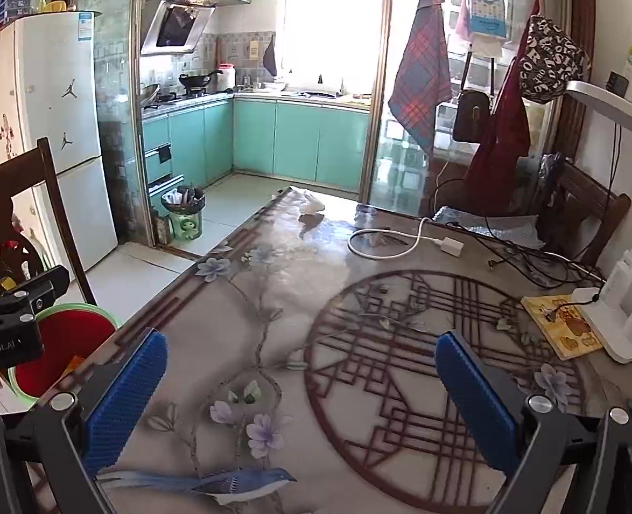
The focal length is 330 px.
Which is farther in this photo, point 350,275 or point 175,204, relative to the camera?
point 175,204

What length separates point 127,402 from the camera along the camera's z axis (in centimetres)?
8.0

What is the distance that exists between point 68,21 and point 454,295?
1894 millimetres

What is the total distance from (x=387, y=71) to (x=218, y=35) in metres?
2.813

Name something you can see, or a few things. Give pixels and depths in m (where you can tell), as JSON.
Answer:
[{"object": "white desk lamp", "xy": [616, 332]}, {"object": "bench", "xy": [300, 309], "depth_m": 0.481}, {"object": "coiled white cable", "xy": [400, 245]}, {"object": "yellow booklet", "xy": [560, 328], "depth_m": 0.456}]

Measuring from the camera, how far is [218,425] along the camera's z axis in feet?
1.017

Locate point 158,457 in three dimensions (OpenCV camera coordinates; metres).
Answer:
(-0.156, 0.206, 0.263)

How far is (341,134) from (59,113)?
2103 mm

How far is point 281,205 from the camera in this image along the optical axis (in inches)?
30.24

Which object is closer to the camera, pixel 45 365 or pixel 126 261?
pixel 45 365

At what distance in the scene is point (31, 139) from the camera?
1.035m

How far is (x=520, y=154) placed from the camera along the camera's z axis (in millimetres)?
894

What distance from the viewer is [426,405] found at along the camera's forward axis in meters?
0.352

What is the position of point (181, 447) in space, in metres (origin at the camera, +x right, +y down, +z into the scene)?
(-0.135, 0.198, 0.280)

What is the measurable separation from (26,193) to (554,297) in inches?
82.82

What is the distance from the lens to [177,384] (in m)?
0.345

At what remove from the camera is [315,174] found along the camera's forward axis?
285.8 cm

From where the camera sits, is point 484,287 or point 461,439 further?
point 484,287
